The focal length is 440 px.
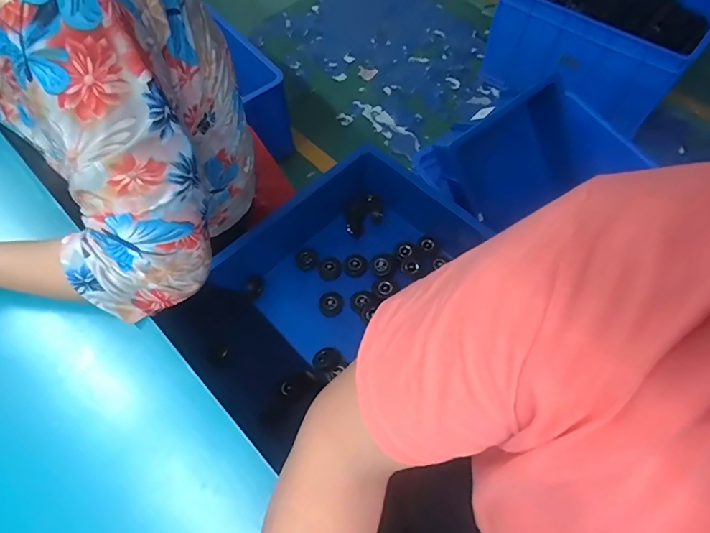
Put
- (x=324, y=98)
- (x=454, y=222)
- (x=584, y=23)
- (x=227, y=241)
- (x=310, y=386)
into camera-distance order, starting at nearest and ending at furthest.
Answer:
(x=310, y=386), (x=454, y=222), (x=227, y=241), (x=584, y=23), (x=324, y=98)

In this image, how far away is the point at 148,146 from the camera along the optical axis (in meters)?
0.37

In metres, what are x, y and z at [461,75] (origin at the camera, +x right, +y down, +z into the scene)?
(0.523, -0.934, 2.159)

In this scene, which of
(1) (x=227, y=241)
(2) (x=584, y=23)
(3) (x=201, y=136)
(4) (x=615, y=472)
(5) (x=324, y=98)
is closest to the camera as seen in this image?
(4) (x=615, y=472)

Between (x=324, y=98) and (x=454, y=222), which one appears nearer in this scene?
(x=454, y=222)

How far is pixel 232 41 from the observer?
153.2 centimetres

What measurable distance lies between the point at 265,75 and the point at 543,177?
964 millimetres

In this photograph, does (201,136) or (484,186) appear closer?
(201,136)

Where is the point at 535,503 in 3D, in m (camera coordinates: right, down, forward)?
(0.101, 0.133, 0.248)

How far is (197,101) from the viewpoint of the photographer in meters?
0.52

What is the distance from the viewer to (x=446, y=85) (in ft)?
6.79

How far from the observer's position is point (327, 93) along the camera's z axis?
75.38 inches

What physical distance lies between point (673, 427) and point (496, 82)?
7.438 feet

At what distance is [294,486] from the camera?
305mm

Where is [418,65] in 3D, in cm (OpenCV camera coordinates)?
(31.7, -100.4, 221.2)

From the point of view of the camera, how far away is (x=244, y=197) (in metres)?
0.74

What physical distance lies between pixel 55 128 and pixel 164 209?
100mm

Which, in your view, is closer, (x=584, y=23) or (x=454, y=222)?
(x=454, y=222)

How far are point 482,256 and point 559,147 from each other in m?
1.16

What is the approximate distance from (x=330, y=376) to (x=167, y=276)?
33.6 centimetres

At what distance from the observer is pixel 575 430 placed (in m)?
0.19

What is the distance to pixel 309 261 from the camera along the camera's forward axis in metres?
0.79

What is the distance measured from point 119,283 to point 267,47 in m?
2.13
